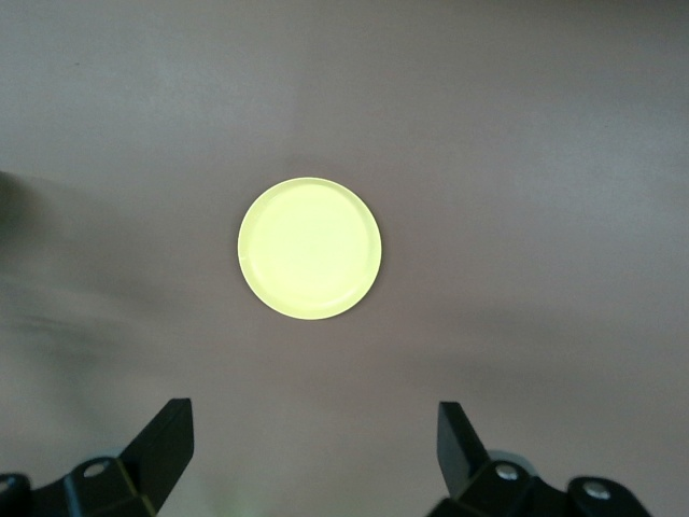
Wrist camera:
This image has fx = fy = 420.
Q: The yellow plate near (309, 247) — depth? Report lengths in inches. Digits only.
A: 21.6
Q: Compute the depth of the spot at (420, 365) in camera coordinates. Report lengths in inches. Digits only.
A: 22.8
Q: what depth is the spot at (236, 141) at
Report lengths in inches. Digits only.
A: 21.1
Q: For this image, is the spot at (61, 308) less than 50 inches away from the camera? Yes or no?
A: yes
